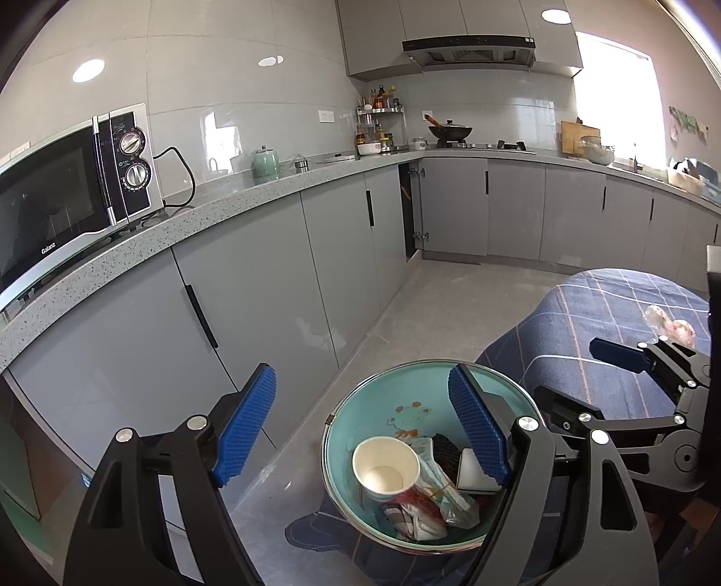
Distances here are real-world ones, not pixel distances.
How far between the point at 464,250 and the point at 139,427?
1.95 meters

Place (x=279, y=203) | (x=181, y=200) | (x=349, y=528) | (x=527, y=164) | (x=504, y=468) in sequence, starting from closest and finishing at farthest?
1. (x=504, y=468)
2. (x=349, y=528)
3. (x=279, y=203)
4. (x=181, y=200)
5. (x=527, y=164)

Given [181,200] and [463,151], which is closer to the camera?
[181,200]

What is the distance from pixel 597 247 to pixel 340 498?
2.03 m

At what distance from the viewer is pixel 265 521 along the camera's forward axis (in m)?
0.58

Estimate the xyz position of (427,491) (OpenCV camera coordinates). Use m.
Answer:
(0.083, 0.243, 0.278)

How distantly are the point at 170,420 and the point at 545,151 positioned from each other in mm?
2564

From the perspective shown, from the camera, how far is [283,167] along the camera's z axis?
4.222ft

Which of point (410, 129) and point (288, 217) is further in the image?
point (410, 129)

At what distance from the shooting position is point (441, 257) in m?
1.94

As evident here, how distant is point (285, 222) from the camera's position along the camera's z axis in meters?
0.68

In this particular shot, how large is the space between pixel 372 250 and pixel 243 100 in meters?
1.00

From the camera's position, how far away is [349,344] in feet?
3.63

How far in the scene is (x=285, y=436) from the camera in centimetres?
79.4

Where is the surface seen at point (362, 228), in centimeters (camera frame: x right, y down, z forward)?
(0.8, -26.3, 106.2)

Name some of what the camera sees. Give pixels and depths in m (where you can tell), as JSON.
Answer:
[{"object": "microwave", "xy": [68, 194]}, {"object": "speckled counter", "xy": [135, 244], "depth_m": 0.330}]

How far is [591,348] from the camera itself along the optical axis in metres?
0.16

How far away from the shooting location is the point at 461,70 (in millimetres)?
1566
